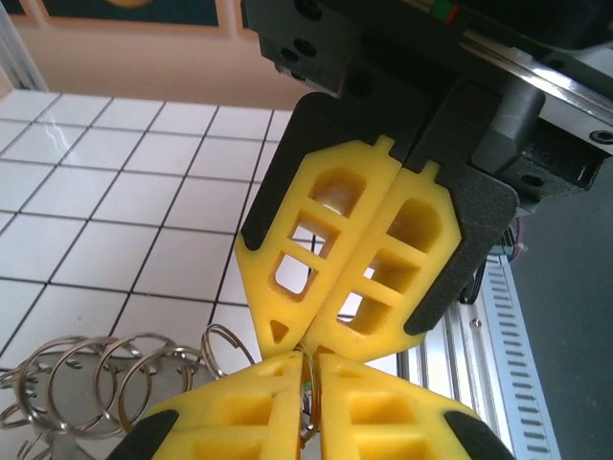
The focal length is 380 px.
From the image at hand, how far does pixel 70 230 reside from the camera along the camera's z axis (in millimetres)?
486

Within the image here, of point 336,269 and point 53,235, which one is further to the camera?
point 53,235

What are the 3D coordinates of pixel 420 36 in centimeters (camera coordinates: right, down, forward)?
(2.4, -4.0, 7.7)

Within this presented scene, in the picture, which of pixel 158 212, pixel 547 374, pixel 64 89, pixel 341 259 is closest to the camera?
pixel 341 259

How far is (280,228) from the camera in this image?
0.088 meters

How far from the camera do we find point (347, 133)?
8.2cm

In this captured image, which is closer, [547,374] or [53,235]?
[547,374]

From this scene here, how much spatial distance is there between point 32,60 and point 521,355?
0.945 meters

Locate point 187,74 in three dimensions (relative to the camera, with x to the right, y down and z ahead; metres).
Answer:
(-0.222, -0.298, 0.712)

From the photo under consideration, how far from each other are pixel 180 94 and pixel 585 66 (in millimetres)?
765

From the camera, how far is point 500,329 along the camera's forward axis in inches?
15.95

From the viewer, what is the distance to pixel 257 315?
0.306 ft

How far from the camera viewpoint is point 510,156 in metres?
0.079

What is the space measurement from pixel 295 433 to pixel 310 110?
6.2 cm

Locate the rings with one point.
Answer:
(86, 383)

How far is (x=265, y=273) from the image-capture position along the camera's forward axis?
9.0 cm

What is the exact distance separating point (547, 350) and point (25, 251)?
0.610 m

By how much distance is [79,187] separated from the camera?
53.9 centimetres
